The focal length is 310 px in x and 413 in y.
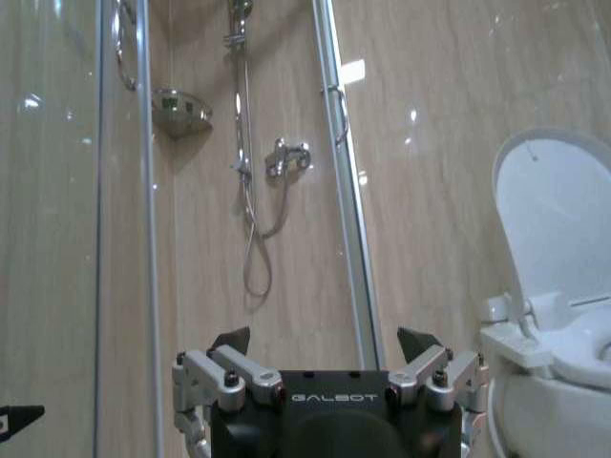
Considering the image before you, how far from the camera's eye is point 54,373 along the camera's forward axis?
794mm

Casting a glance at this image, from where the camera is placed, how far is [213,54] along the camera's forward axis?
1.579m

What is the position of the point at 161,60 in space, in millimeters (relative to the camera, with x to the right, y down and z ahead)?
(-722, -621, 1542)

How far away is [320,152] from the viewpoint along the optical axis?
140.3 cm

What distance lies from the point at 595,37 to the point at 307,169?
4.135ft

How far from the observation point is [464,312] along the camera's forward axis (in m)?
1.179

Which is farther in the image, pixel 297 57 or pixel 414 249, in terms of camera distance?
pixel 297 57

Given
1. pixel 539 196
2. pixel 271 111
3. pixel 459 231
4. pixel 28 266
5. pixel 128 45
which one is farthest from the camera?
pixel 271 111

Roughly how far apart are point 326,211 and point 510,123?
31.81 inches

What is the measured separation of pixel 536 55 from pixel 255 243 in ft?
4.414

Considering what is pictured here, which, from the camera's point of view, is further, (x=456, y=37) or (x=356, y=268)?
(x=456, y=37)

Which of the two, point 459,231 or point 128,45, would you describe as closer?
point 128,45

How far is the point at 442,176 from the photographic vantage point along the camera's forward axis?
4.245 ft

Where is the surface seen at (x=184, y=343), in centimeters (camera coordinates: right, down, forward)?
(-53.0, 37.6, 133.4)

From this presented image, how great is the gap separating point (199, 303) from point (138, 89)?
87.9 cm

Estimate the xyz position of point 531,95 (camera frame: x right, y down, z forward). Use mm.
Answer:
(936, -412, 1296)

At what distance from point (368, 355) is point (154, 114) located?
1204mm

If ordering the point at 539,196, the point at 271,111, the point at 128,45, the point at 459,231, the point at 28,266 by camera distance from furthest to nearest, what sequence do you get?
the point at 271,111
the point at 459,231
the point at 539,196
the point at 28,266
the point at 128,45

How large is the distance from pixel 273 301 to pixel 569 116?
1333mm

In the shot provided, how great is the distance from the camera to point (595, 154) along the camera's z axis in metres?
0.972

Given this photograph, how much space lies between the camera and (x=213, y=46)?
1.586 metres

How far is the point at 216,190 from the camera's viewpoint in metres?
1.448

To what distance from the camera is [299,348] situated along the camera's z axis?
1257mm
